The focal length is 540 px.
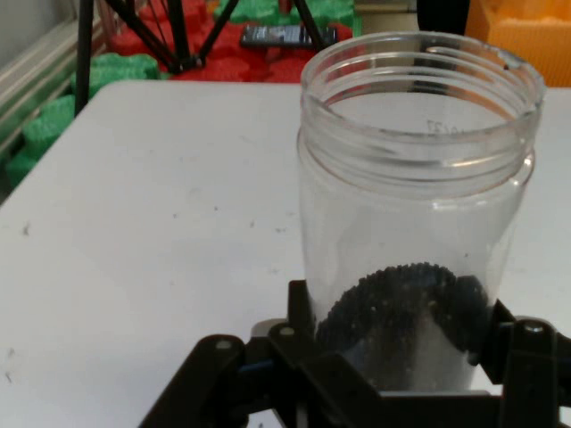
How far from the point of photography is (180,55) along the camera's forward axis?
0.831 m

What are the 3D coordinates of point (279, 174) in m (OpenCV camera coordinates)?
(-0.006, -0.039, 0.522)

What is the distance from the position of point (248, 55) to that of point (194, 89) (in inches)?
9.69

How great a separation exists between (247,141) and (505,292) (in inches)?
11.87

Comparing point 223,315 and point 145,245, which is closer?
point 223,315

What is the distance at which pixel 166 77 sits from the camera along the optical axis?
889 millimetres

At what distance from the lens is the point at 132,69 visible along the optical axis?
0.863 meters

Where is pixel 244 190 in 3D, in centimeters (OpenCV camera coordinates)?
(-3.8, -2.2, 50.2)

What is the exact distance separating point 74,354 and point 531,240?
35.0 cm

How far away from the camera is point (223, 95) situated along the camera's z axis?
663mm

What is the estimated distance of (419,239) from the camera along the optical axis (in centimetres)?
12.9

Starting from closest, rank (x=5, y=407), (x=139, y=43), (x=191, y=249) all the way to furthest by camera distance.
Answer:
(x=5, y=407)
(x=191, y=249)
(x=139, y=43)

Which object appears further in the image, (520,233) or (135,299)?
(520,233)

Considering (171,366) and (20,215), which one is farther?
(20,215)

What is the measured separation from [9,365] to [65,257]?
10.4 cm

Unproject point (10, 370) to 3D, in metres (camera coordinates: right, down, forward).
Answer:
(-0.177, 0.101, 0.351)

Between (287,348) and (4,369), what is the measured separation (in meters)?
0.290

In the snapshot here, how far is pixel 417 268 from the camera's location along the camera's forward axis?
0.134m

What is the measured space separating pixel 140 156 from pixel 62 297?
7.77 inches

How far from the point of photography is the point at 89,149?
1.869ft

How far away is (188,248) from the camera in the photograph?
0.440 metres

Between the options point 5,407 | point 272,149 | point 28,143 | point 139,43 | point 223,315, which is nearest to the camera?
point 5,407

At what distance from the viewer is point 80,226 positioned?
18.41 inches
